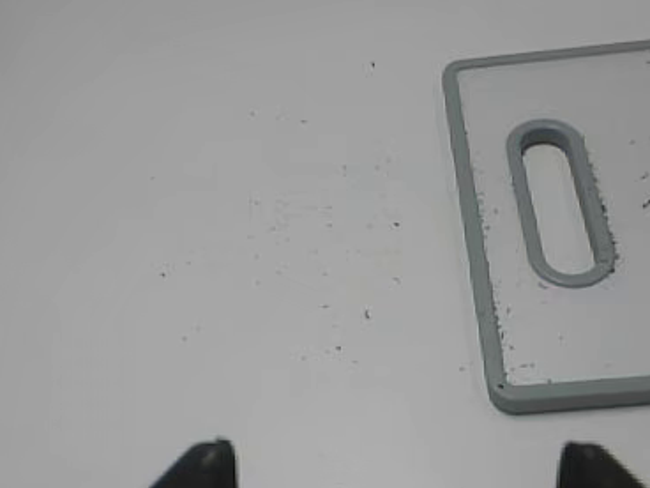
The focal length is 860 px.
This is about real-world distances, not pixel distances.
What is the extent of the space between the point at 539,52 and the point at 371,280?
180 millimetres

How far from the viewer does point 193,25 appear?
0.564 metres

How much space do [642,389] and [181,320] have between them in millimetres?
211

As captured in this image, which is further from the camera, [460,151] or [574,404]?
[460,151]

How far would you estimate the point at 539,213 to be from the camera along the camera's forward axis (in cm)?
42.5

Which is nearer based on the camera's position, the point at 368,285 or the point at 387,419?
the point at 387,419

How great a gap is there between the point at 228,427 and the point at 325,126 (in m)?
0.189

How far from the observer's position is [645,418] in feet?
1.156

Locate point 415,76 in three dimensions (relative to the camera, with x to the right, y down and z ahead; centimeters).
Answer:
(5.3, -9.7, 50.6)

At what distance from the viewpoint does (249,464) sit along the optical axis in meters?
0.364

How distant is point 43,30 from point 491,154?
1.015 ft

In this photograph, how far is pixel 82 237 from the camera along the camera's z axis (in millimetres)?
460

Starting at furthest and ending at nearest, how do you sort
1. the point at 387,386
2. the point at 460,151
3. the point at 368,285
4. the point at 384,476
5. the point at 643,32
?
1. the point at 643,32
2. the point at 460,151
3. the point at 368,285
4. the point at 387,386
5. the point at 384,476

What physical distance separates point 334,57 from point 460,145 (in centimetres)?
11.0

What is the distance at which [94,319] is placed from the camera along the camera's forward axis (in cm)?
42.4

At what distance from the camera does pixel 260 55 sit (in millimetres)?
537

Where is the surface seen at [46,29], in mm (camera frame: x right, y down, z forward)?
(-178, -138, 580)

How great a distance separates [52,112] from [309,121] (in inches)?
6.09

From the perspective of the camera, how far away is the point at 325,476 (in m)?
0.355

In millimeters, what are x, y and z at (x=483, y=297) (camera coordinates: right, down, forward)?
(73, 25, 396)

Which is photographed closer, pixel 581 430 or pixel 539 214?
pixel 581 430

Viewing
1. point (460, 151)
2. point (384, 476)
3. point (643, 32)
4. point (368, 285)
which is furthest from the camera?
point (643, 32)

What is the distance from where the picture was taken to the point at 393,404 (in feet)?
1.222
